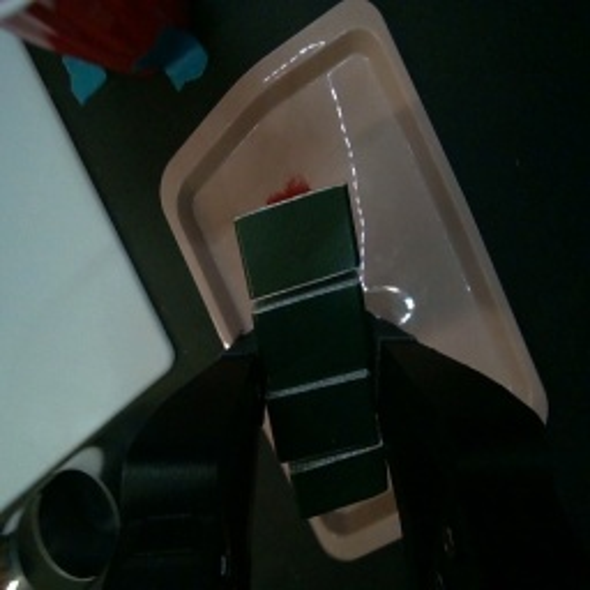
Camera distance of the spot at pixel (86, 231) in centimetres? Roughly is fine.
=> It's about 26 cm away.
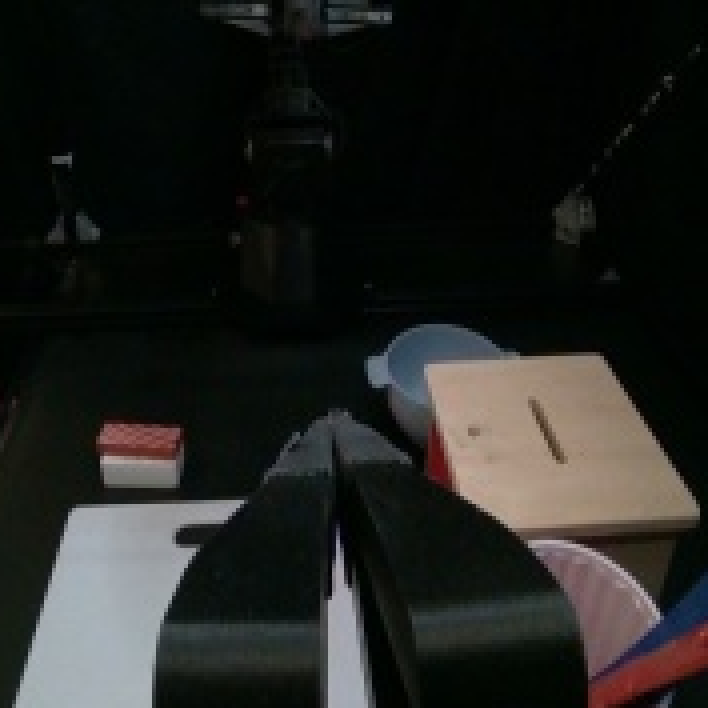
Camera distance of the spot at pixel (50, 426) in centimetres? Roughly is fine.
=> It's about 62 cm away.
